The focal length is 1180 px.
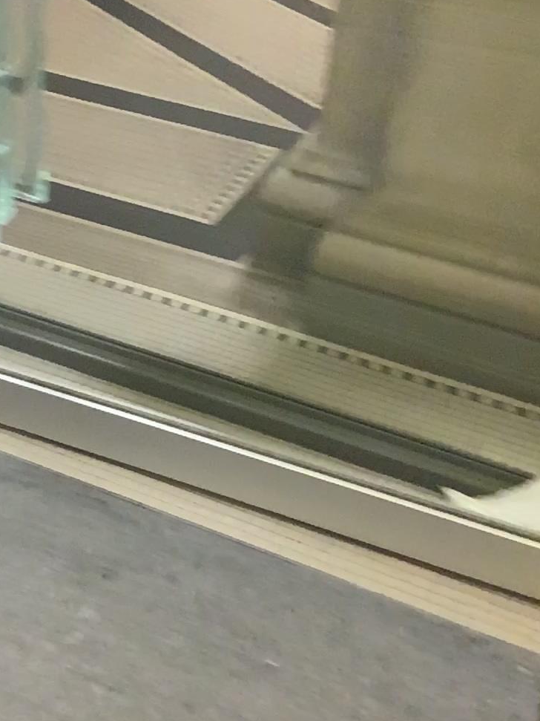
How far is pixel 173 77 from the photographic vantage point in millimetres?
3369

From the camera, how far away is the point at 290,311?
2.41m

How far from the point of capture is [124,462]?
76.5 inches

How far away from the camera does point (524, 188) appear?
2.15m

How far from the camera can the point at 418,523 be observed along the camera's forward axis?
1842 mm

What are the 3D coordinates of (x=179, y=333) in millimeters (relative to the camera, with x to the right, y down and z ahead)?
(-178, -52, 2313)

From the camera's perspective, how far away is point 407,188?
7.34ft

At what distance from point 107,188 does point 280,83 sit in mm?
813

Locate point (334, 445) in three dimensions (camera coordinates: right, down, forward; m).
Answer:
(0.11, 0.14, 2.04)

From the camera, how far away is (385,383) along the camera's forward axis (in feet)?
7.47

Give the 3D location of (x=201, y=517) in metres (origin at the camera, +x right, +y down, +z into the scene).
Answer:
(-0.11, 0.25, 1.91)

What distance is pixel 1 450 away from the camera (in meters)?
1.97

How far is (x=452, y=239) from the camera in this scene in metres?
2.23

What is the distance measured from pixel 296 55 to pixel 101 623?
2.31 metres
